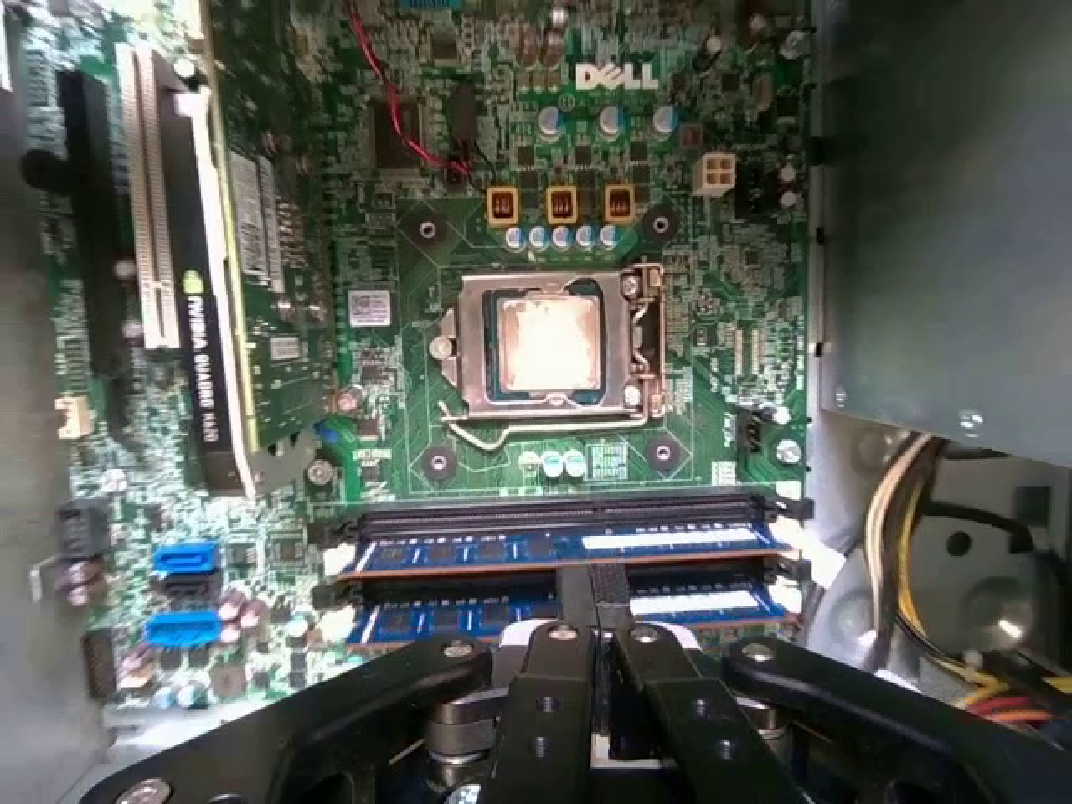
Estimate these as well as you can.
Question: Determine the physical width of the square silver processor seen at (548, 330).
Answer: 1.3 inches

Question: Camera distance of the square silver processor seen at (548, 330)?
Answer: 8.3 inches

